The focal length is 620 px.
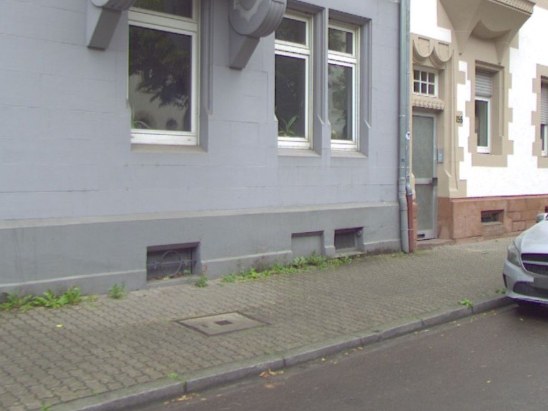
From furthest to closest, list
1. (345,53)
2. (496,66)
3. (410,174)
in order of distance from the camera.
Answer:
(496,66), (410,174), (345,53)

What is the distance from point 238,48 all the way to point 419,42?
4337 millimetres

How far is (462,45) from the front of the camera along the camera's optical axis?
38.1 feet

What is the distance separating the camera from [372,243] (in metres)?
9.91

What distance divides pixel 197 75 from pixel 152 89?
5.30 feet

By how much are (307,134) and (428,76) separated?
340 centimetres

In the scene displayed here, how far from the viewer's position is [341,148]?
32.1ft

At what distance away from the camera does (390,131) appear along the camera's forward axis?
10273 millimetres

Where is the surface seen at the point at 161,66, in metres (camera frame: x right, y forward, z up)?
(-1.66, 8.95, 1.97)

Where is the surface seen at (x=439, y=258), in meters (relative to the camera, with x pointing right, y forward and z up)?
(2.61, 10.04, -0.79)

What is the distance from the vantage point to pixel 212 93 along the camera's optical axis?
773 cm

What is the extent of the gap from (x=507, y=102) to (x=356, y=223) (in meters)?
5.39

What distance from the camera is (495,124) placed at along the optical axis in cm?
1304

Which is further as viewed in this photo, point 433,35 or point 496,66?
point 496,66

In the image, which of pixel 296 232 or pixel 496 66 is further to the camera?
pixel 496 66

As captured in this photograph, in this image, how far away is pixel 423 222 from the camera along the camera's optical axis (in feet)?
37.6

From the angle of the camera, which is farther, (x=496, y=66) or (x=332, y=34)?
(x=496, y=66)

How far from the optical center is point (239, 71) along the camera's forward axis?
8.00 meters

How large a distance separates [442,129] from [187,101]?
18.4 feet

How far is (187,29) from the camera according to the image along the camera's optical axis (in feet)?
25.2

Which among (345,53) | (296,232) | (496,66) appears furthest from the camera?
(496,66)

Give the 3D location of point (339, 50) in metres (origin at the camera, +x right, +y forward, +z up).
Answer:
(1.18, 11.03, 2.67)

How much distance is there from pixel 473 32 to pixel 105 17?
26.6 feet
